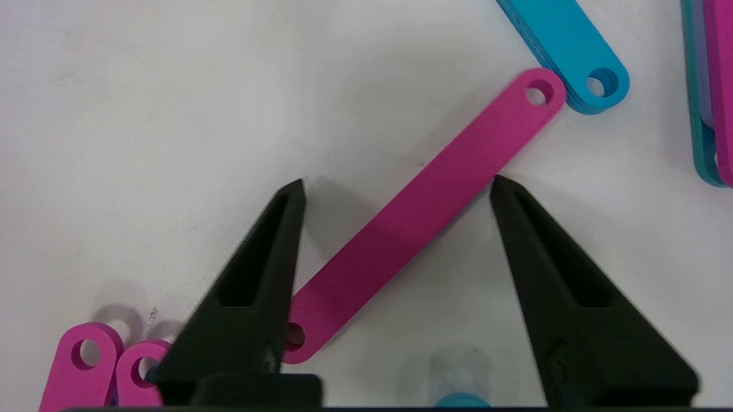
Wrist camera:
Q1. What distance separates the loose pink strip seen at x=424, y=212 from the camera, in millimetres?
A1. Roughly 116 millimetres from the viewpoint.

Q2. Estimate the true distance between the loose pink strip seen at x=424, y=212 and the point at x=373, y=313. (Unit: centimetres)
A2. Roughly 3.7 centimetres in a straight line.

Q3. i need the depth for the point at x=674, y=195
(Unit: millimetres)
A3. That's 121 millimetres.

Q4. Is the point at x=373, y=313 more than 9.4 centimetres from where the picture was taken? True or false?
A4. true

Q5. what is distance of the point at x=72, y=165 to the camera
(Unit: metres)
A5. Approximately 0.130 metres.

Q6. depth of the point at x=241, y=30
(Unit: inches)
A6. Around 5.1 inches.

